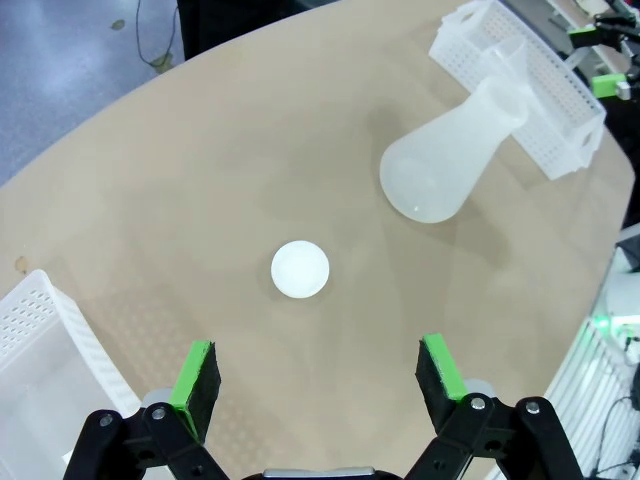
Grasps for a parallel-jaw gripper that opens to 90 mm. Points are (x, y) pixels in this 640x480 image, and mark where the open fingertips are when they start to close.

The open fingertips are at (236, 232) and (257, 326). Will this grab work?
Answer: No

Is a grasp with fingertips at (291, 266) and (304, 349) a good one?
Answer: No

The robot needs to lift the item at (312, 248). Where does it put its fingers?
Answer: [[285, 231], [312, 312]]

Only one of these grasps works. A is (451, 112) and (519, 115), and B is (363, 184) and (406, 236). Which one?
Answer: A

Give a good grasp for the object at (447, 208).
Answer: [[452, 93], [509, 153]]

